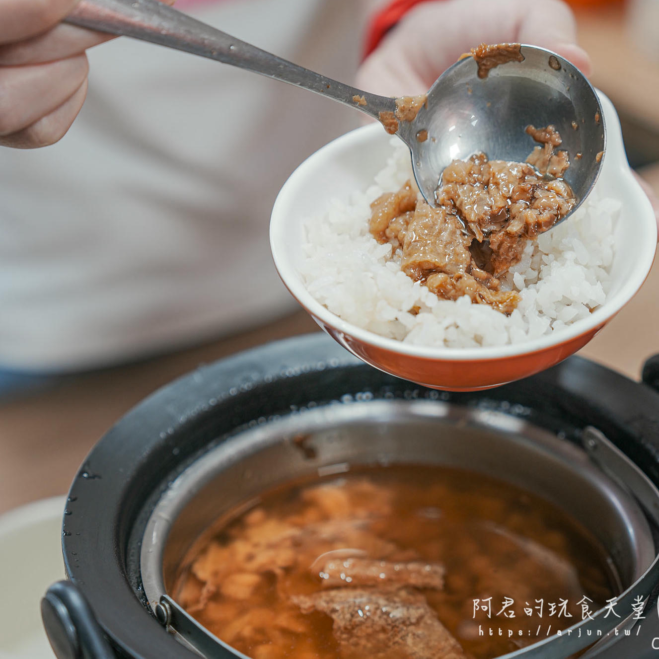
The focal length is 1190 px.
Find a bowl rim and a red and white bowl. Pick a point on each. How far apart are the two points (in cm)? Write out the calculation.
Bowl rim: pixel (469, 352), depth ~ 33.4 cm
Red and white bowl: pixel (454, 363), depth ~ 33.7 cm
Gap in the image plane ~ 0.5 cm
Depth gap = 33.7 - 33.4 = 0.3 cm
Distance = sqrt(gap in the image plane**2 + depth gap**2) = sqrt(0.5**2 + 0.3**2) = 0.6 cm
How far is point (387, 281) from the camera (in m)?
0.359
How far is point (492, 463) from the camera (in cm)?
43.5
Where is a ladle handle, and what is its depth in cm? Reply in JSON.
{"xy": [203, 42], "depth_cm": 33.2}
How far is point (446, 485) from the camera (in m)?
0.433
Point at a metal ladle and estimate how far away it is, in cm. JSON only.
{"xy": [445, 109], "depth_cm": 39.7}
